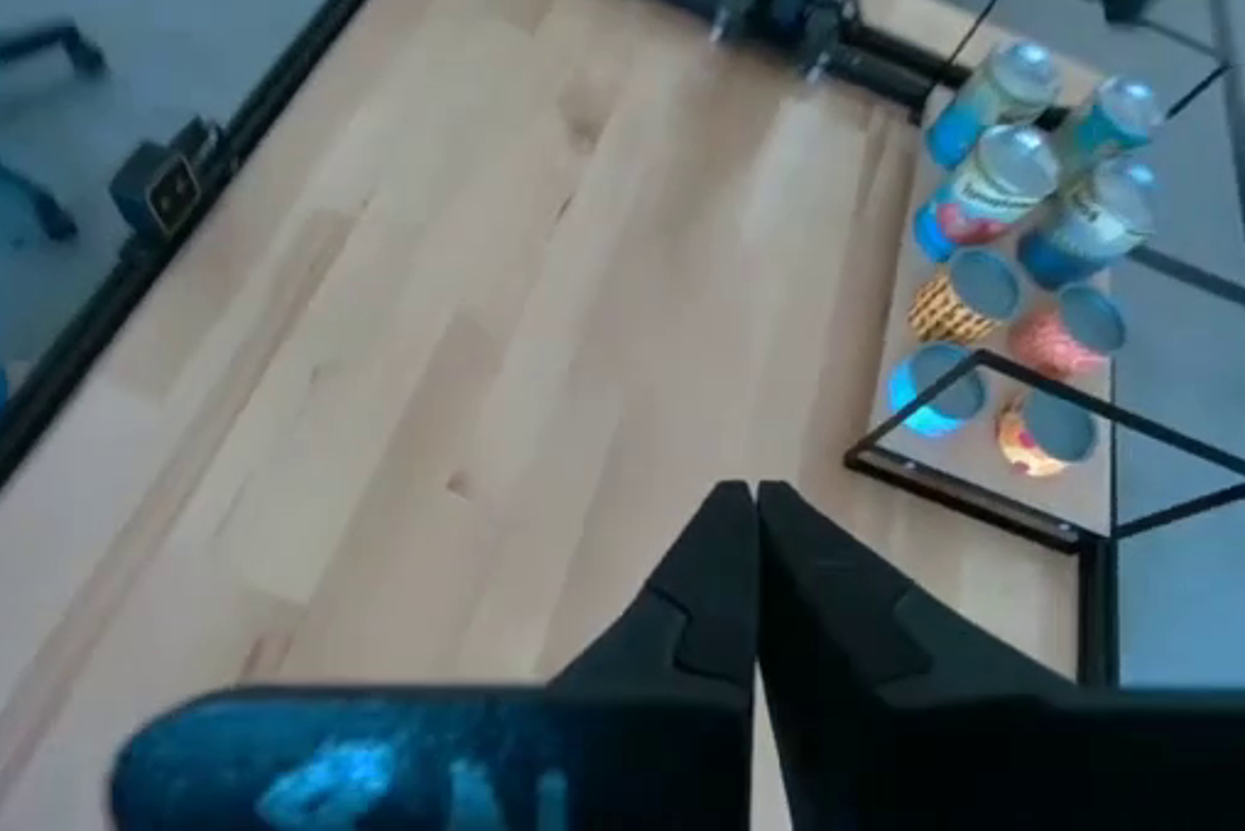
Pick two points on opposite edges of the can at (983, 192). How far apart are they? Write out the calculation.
Actual span ≈ 6.0 cm
Edge pixels: (958, 168), (1014, 223)
Apparent span = √((1014 − 958)² + (223 − 168)²) = 78 px
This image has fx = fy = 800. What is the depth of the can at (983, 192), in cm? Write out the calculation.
Depth = focal length × actual span / apparent span = 800 × 6.0 / 78 = 61.5 cm
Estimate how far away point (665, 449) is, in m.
0.582
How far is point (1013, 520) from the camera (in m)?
0.622
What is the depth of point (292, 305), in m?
0.558
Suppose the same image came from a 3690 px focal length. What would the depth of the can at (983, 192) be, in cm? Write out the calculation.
Depth = focal length × actual span / apparent span = 3690 × 6.0 / 78 = 283.8 cm
